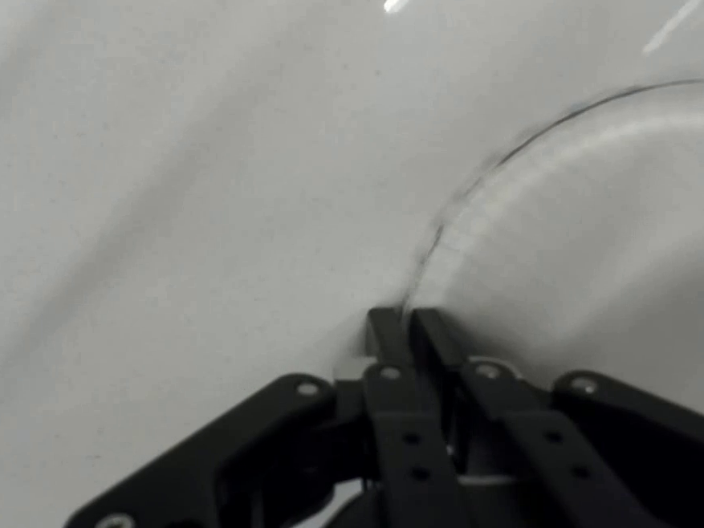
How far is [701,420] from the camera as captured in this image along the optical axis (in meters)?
0.115

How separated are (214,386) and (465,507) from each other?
10.6 centimetres

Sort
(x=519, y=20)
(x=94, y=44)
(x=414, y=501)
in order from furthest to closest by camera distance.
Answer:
1. (x=519, y=20)
2. (x=94, y=44)
3. (x=414, y=501)

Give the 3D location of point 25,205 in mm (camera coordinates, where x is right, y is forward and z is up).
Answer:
(-84, 145, 15)

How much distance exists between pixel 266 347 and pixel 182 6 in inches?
3.68

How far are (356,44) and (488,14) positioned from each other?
0.035 metres

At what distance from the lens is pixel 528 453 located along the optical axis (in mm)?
96

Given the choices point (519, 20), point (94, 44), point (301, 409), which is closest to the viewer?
point (301, 409)

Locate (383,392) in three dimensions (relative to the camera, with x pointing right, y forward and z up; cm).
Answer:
(0.6, 12.1, -2.6)

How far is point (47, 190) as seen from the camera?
0.476 feet

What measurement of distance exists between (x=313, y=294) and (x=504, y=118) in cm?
7.1

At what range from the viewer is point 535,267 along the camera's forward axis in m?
0.169

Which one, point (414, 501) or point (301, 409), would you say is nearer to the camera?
point (414, 501)

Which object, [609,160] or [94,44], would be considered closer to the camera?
[94,44]

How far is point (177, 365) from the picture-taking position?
167 mm

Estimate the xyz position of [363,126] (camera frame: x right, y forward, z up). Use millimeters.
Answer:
(3, 157, 36)

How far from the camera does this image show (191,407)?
0.172 meters

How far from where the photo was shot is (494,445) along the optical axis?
110mm

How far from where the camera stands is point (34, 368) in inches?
6.23

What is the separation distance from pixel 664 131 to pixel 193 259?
130mm

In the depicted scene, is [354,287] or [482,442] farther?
[354,287]

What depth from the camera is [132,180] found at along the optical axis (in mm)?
149
